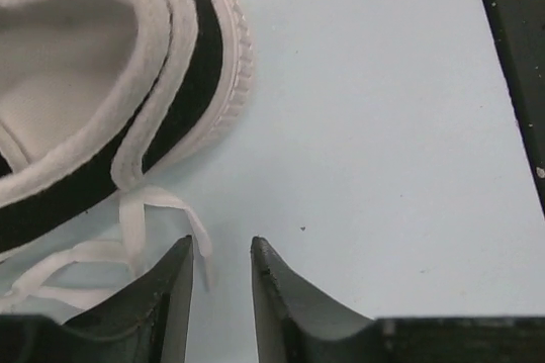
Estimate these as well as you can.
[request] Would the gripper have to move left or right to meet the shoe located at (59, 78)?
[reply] Should be left.
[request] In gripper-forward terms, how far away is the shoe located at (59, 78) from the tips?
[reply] I'd say 3.1 cm.
